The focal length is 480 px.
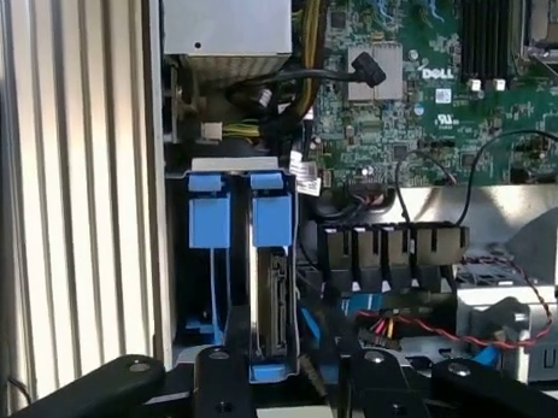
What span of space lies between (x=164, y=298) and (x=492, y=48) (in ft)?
1.083

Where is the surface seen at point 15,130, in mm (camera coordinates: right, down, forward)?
(-221, -66, 380)

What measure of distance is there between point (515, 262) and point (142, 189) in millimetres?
306

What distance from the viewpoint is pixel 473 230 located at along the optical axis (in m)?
0.425

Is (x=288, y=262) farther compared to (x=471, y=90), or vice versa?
(x=471, y=90)

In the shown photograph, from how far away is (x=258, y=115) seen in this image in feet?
1.162

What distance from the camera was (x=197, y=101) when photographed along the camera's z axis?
296mm

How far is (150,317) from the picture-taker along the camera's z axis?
41.5 centimetres

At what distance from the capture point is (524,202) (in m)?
0.428

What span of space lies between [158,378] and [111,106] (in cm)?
33.1

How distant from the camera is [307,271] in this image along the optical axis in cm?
33.3

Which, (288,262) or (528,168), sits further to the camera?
(528,168)

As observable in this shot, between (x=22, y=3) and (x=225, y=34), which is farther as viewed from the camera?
(x=22, y=3)

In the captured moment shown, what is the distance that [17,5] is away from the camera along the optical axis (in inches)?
14.28

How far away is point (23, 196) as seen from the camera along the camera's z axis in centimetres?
38.8

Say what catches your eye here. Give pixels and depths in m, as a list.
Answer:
- disk (272, 293): 0.264 m

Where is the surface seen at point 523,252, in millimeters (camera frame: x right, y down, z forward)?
(186, 33, 373)

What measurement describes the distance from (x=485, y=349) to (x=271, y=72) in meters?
0.209
